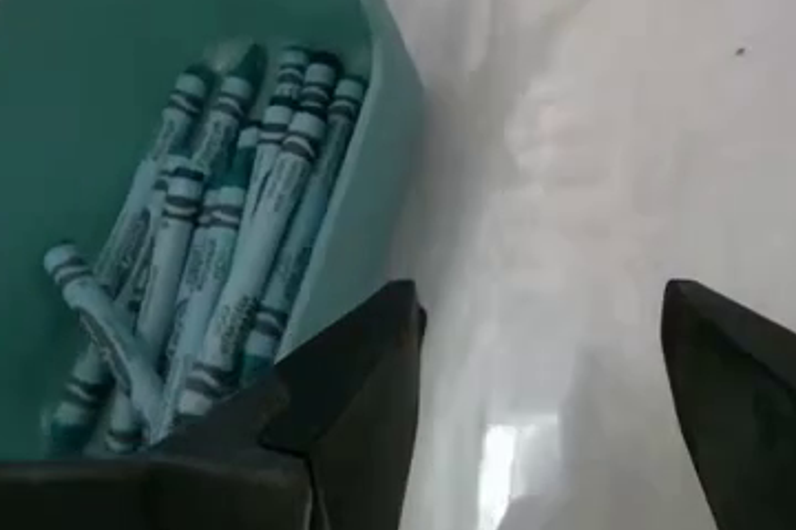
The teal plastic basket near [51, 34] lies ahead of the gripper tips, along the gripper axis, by 0.093 metres.
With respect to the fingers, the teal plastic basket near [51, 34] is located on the left.
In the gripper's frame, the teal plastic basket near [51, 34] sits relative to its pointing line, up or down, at 0.031 metres up.
